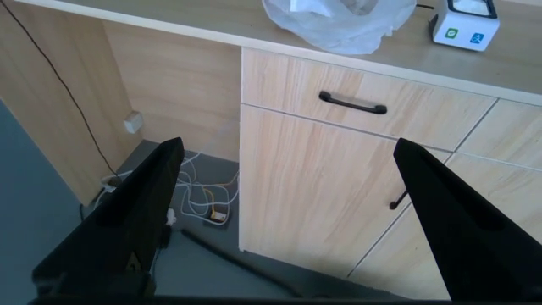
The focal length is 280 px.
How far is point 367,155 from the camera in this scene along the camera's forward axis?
627mm

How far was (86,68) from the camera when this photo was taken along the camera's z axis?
1084mm

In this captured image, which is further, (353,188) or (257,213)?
(257,213)

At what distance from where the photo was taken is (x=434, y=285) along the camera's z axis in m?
0.977

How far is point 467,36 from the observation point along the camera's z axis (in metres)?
0.528

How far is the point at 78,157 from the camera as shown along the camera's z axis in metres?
1.168

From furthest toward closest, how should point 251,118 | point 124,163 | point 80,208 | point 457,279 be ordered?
point 124,163
point 80,208
point 251,118
point 457,279

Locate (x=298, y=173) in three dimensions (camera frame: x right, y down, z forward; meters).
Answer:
(0.069, 0.044, 0.729)

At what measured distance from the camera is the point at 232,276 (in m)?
1.146

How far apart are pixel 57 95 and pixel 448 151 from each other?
48.15 inches

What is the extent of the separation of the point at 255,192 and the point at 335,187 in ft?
0.792

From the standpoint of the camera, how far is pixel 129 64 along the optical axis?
1.205 m

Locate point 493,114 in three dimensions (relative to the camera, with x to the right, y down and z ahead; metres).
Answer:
(0.386, -0.072, 0.492)

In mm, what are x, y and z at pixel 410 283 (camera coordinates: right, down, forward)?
(495, 456, 1008)

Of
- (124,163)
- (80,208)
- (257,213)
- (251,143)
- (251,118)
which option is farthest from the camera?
(124,163)

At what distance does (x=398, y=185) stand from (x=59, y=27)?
1.161 metres

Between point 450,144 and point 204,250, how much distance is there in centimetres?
101.2

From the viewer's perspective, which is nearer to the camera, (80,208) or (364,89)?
(364,89)

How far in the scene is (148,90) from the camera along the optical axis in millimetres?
1281

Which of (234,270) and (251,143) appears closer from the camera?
(251,143)

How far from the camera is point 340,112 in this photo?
565 mm

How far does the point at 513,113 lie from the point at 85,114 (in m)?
1.345

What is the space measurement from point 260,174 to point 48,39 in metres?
0.836
